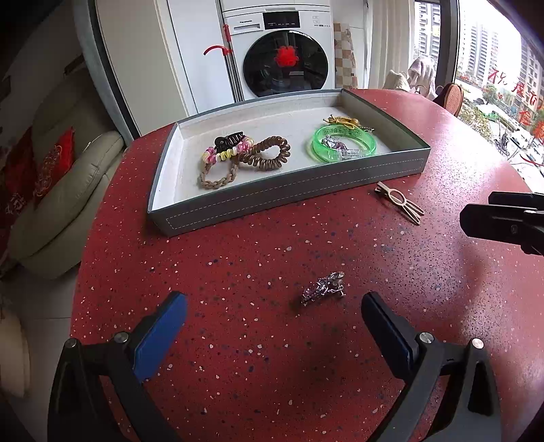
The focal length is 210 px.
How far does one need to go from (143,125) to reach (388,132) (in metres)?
0.993

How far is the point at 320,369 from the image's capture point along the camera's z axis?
0.351 ft

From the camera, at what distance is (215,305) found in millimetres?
140

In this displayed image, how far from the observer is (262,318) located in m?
0.132

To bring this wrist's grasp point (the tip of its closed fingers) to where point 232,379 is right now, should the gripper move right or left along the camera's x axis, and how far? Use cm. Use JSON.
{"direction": "left", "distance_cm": 2.7}

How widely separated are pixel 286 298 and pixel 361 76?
62.32 inches

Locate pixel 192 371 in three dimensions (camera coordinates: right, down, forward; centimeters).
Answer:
(-5.5, 9.4, 11.2)

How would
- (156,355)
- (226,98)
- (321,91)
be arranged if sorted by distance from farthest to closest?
(226,98), (321,91), (156,355)

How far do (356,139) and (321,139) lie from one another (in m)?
0.049

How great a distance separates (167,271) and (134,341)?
10.8cm

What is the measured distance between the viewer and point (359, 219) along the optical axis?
0.169 meters

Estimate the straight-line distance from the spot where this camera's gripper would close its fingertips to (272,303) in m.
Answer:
0.015

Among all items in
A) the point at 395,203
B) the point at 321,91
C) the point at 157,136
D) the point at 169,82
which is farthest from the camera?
the point at 169,82

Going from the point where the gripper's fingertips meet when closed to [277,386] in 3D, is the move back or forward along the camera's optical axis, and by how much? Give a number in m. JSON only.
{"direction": "back", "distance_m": 0.027}

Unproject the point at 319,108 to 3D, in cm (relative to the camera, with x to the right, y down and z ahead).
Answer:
(7.6, -21.2, 30.9)

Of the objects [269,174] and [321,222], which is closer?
[321,222]

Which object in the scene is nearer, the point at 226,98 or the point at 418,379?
the point at 418,379

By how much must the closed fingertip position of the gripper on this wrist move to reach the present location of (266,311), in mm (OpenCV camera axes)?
(-5, 18, 4)

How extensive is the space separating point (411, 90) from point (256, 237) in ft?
3.114

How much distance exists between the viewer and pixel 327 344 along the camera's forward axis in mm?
116

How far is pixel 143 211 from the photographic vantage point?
213mm

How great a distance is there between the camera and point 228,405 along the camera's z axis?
97 mm

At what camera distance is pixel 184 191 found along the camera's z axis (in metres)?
0.215

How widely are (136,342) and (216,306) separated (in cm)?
8.1

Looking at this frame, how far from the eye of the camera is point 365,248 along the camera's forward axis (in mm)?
153

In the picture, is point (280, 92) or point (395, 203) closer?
point (395, 203)

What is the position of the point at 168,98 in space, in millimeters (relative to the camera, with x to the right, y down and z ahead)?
(-461, -584, 688)
